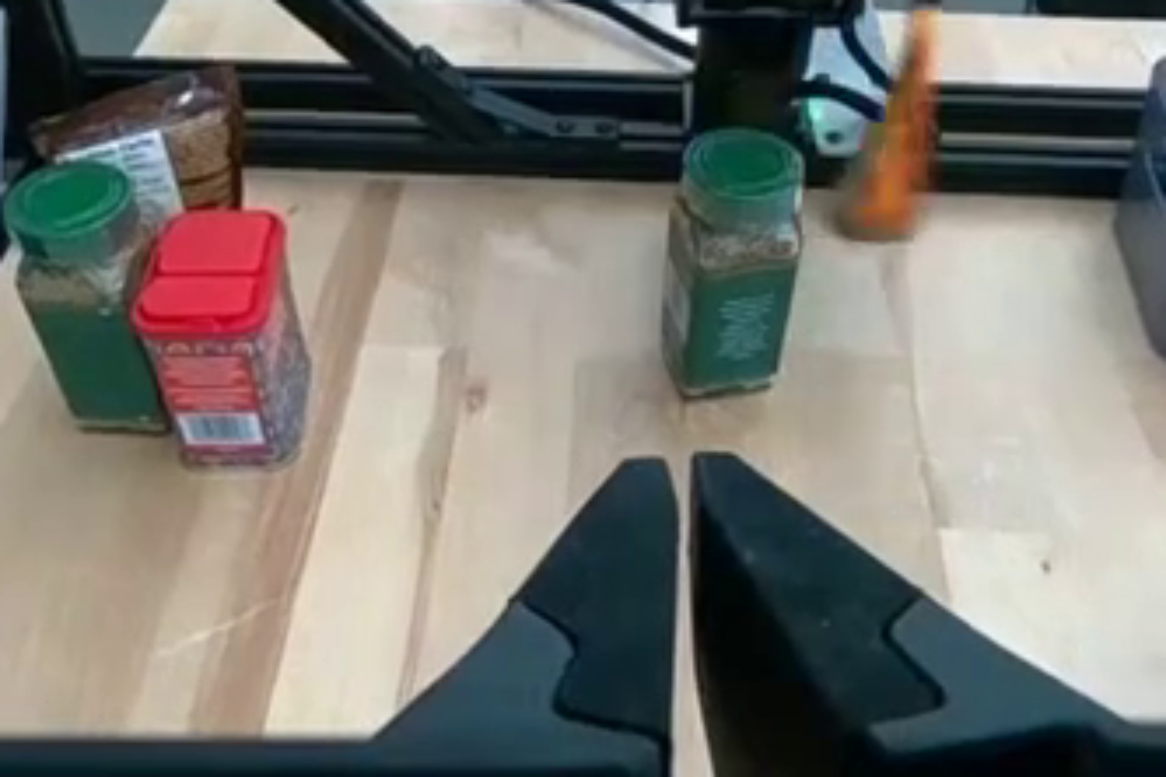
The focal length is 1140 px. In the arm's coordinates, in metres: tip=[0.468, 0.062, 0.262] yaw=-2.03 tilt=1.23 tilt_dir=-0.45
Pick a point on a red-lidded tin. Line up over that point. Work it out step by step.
Red-lidded tin: at (211, 316)
Going straight down, the gripper lands: below the image
Gap right in the image: about -0.136 m
Gap up in the image: about 0.230 m
Image right, in the arm's axes = (cos(yaw), sin(yaw)) = (cos(-2.03), sin(-2.03)) = (-0.443, -0.896)
Image up, in the arm's axes = (-sin(yaw), cos(yaw)) = (0.896, -0.443)
Move = gap right * image right + gap up * image up = -0.136 * (-0.443, -0.896) + 0.230 * (0.896, -0.443) = (0.266, 0.020) m
New position = tip + move = (0.468, 0.062) + (0.266, 0.020) = (0.734, 0.082) m
Length of the move = sqrt(0.266^2 + 0.020^2) = 0.267 m
Lined up to begin with (within 0.02 m)? 0.267 >= 0.02, so no
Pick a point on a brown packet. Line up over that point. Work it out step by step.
Brown packet: at (166, 127)
Going straight down, the gripper lands: below the image
Gap right in the image: about -0.165 m
Gap up in the image: about 0.309 m
Image right, in the arm's axes = (cos(yaw), sin(yaw)) = (cos(-2.03), sin(-2.03)) = (-0.443, -0.896)
Image up, in the arm's axes = (-sin(yaw), cos(yaw)) = (0.896, -0.443)
Move = gap right * image right + gap up * image up = -0.165 * (-0.443, -0.896) + 0.309 * (0.896, -0.443) = (0.350, 0.011) m
New position = tip + move = (0.468, 0.062) + (0.350, 0.011) = (0.818, 0.073) m
Length of the move = sqrt(0.350^2 + 0.011^2) = 0.350 m
Lined up to begin with (within 0.02 m)? 0.350 >= 0.02, so no
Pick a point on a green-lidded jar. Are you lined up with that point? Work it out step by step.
Green-lidded jar: at (733, 229)
Going straight down, the gripper lands: below the image
Gap right in the image: about 0.049 m
Gap up in the image: about 0.265 m
Image right, in the arm's axes = (cos(yaw), sin(yaw)) = (cos(-2.03), sin(-2.03)) = (-0.443, -0.896)
Image up, in the arm's axes = (-sin(yaw), cos(yaw)) = (0.896, -0.443)
Move = gap right * image right + gap up * image up = 0.049 * (-0.443, -0.896) + 0.265 * (0.896, -0.443) = (0.216, -0.161) m
New position = tip + move = (0.468, 0.062) + (0.216, -0.161) = (0.684, -0.099) m
Length of the move = sqrt(0.216^2 + (-0.161)^2) = 0.269 m
Lined up (within 0.02 m)? 0.269 >= 0.02, so no
